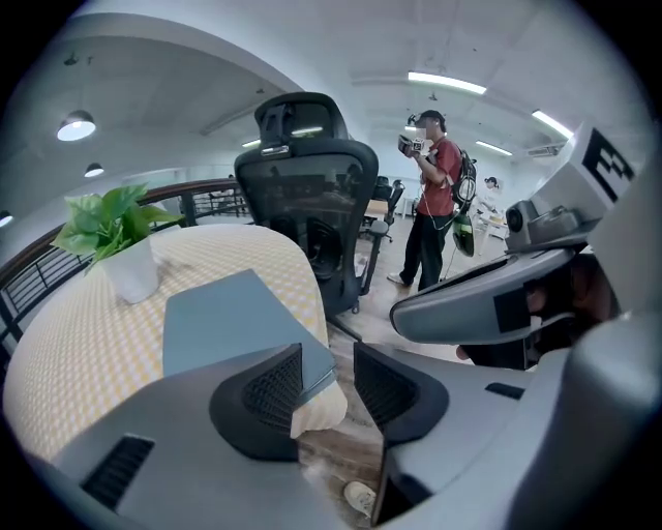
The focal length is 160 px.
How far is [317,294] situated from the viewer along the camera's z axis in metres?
0.238

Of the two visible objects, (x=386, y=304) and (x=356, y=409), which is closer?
(x=356, y=409)

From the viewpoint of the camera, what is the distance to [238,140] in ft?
12.143

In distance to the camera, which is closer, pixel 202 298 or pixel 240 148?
pixel 202 298

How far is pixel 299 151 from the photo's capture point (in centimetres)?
34.8

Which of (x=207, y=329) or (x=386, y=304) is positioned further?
(x=386, y=304)

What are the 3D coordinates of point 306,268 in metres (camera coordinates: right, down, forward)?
(-0.044, 0.005, 0.292)

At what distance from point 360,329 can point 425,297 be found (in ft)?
3.695

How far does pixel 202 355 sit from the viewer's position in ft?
0.377

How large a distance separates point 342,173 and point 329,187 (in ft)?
0.195

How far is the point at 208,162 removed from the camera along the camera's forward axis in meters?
3.526

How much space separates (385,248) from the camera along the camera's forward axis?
2481 mm

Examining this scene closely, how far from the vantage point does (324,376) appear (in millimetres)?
110

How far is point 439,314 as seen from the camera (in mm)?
66

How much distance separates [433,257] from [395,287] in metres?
0.605

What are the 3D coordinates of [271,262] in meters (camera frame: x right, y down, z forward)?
(-0.119, -0.007, 0.307)

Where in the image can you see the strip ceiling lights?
(445,82)

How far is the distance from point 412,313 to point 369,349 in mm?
38
